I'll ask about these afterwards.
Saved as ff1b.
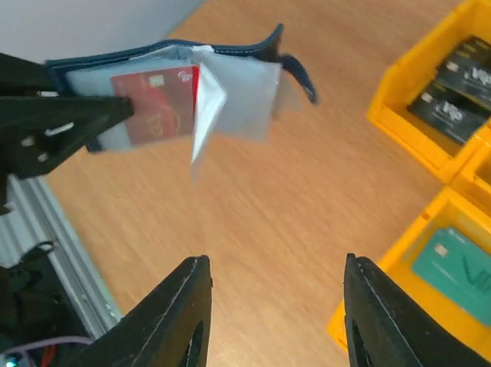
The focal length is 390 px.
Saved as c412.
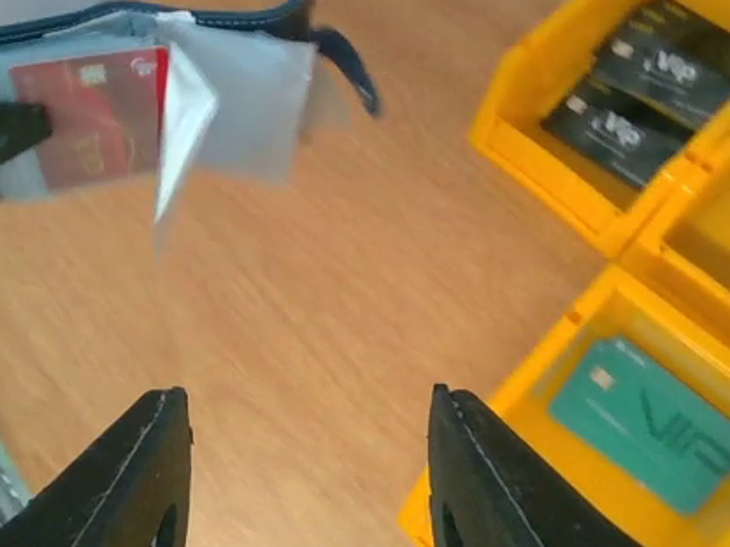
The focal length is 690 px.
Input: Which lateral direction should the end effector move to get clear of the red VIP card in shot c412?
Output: Right
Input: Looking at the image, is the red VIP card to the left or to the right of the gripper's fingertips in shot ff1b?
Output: Left
